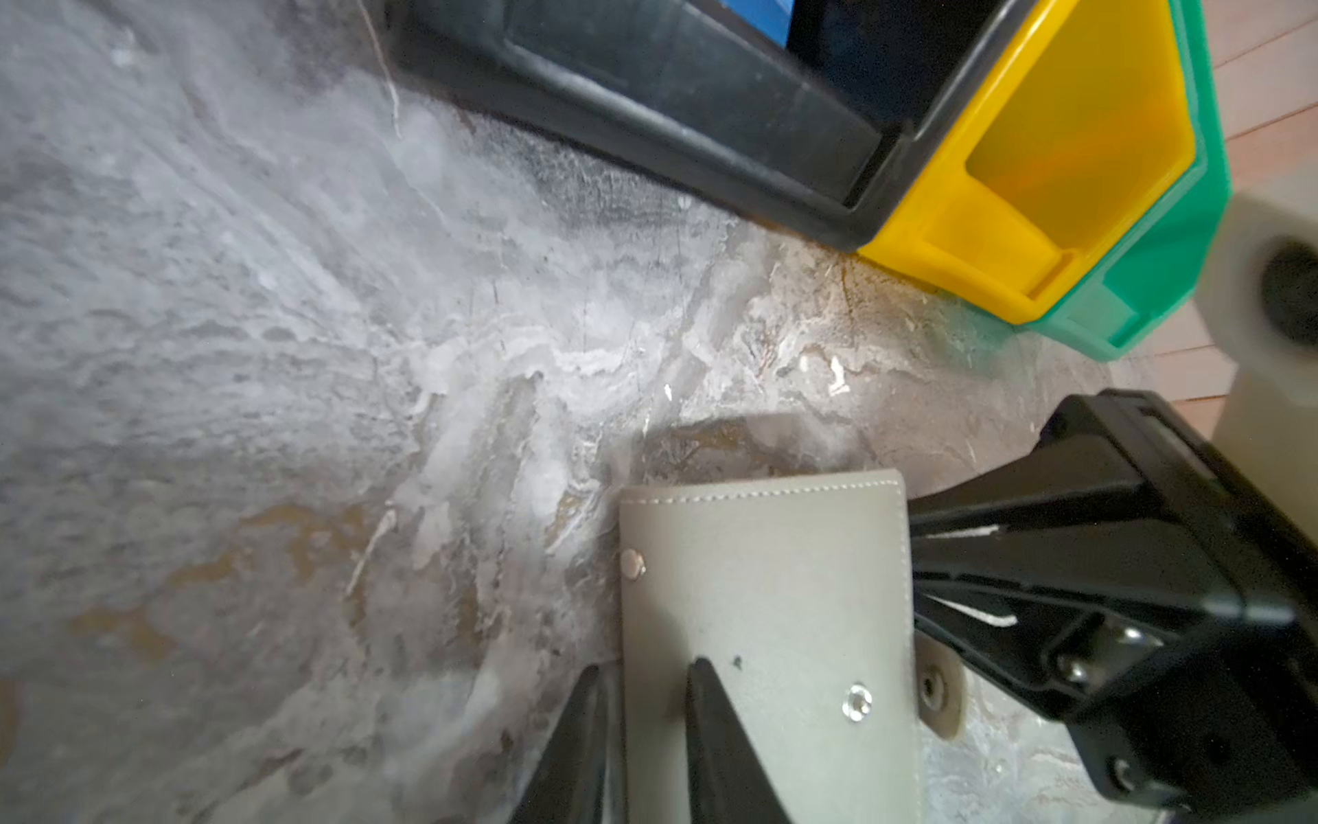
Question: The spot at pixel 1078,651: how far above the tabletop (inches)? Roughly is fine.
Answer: 2 inches

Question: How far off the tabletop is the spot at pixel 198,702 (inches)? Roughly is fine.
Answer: 0 inches

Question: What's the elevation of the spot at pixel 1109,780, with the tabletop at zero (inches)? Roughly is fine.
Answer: 2 inches

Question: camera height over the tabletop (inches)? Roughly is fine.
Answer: 4 inches

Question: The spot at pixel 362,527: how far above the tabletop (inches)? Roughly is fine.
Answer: 0 inches

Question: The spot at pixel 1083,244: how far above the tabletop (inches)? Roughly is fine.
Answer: 2 inches

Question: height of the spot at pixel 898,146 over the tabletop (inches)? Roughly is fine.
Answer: 2 inches

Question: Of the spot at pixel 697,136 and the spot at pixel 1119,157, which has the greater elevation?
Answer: the spot at pixel 1119,157

